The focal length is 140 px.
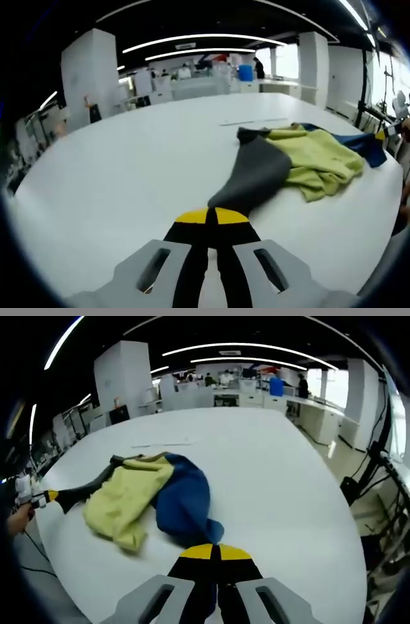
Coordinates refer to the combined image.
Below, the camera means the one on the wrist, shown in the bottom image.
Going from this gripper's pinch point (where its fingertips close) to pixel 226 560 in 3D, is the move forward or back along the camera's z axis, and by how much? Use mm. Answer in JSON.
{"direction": "back", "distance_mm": 48}

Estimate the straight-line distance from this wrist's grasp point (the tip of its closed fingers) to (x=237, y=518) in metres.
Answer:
0.101

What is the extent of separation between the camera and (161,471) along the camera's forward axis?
295 mm

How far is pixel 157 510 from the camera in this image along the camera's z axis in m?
0.210

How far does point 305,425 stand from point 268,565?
11.204ft

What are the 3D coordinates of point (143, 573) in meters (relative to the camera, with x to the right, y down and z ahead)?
(-0.105, 0.141, 0.154)

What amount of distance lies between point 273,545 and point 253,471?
0.183m

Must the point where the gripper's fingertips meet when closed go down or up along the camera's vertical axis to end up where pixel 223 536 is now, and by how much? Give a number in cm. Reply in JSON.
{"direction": "down", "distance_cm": 2.9}

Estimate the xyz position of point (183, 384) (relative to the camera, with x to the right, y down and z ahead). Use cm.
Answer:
(-51.0, -171.0, 191.8)

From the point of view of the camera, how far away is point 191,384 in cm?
197.7

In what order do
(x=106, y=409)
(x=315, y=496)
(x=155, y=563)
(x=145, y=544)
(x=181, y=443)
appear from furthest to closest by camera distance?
(x=106, y=409) → (x=181, y=443) → (x=315, y=496) → (x=145, y=544) → (x=155, y=563)

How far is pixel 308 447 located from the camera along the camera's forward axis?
0.394 m

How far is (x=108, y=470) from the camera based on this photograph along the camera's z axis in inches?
14.08

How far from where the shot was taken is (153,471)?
1.118 ft

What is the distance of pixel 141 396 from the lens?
7.642ft

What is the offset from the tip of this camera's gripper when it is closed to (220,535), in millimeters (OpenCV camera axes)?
(2, 26, 68)

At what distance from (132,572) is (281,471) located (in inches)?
14.78

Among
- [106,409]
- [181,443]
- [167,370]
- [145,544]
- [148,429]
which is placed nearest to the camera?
[145,544]

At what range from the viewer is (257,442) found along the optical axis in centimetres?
42.7

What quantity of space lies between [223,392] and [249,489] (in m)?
2.375

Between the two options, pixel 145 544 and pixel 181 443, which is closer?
pixel 145 544

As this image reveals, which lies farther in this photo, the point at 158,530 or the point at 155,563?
the point at 158,530

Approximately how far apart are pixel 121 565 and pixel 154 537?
0.085m

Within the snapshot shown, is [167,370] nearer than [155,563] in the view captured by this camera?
No

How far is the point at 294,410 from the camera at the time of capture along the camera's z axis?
2.912 metres

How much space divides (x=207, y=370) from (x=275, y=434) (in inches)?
255.25

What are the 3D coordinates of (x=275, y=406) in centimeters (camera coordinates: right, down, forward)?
(102.9, -120.2, 178.4)
